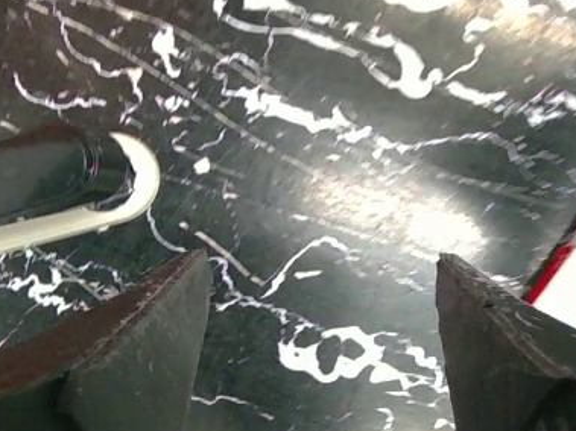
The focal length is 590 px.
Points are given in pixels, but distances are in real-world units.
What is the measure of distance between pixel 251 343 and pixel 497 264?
4.48 inches

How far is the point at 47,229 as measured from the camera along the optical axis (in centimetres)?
24.7

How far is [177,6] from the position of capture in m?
0.26

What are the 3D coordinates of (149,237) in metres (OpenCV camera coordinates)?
(-0.058, 0.009, 0.257)

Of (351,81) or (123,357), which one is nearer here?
(123,357)

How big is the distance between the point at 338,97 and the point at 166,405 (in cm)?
17.6

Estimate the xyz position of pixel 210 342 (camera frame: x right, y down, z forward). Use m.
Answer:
(-0.032, 0.054, 0.256)

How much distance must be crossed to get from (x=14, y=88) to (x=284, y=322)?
153mm

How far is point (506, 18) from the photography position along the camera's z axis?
0.26 meters

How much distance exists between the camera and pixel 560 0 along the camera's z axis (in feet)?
0.87

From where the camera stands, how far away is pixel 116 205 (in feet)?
0.81

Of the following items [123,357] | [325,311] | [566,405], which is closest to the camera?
[566,405]

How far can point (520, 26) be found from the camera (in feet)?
0.86

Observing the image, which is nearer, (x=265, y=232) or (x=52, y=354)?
(x=52, y=354)

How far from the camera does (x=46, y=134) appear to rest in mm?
198

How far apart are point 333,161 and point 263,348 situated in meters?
0.09

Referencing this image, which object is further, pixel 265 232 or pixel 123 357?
pixel 265 232

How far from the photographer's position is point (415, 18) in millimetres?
262

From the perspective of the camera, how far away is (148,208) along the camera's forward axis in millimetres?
257

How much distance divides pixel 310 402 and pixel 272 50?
15.4cm

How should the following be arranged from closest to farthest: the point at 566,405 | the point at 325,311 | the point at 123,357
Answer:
the point at 566,405
the point at 123,357
the point at 325,311

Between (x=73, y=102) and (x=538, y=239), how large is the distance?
213mm

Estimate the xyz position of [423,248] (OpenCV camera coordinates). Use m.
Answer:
(0.060, 0.014, 0.260)
